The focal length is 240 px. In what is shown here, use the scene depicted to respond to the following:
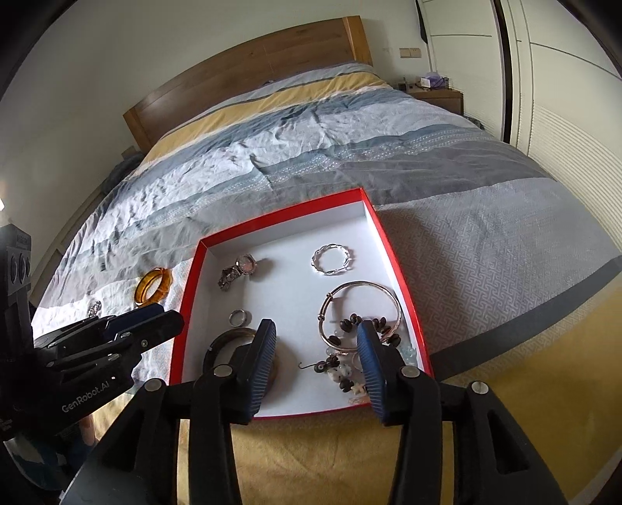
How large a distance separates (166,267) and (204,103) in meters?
1.555

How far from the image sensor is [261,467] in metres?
0.128

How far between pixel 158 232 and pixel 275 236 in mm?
321

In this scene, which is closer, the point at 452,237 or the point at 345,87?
the point at 452,237

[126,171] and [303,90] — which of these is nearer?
[303,90]

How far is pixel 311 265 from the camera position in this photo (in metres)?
0.246

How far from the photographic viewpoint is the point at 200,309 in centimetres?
23.6

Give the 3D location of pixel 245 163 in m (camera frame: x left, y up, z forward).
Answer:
(0.170, 0.244, 0.526)

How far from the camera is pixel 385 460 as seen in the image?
119 millimetres

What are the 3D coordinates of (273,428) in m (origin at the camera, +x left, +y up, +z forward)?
(0.034, -0.127, 0.153)

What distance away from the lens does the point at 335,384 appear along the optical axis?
16.7cm

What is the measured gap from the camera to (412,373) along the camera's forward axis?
0.072m

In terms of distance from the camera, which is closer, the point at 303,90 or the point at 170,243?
the point at 170,243

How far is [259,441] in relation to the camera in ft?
0.482

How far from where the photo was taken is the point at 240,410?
62 mm

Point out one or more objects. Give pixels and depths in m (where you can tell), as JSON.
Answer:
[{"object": "dark bead bracelet", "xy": [352, 350]}, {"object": "yellow band", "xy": [557, 395]}, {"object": "amber bangle", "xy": [154, 286]}, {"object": "nightstand", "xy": [435, 91], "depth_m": 1.049}, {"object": "red box", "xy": [404, 288], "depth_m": 0.164}]

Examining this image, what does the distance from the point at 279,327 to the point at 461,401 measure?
0.565ft

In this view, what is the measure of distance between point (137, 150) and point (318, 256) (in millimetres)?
2145
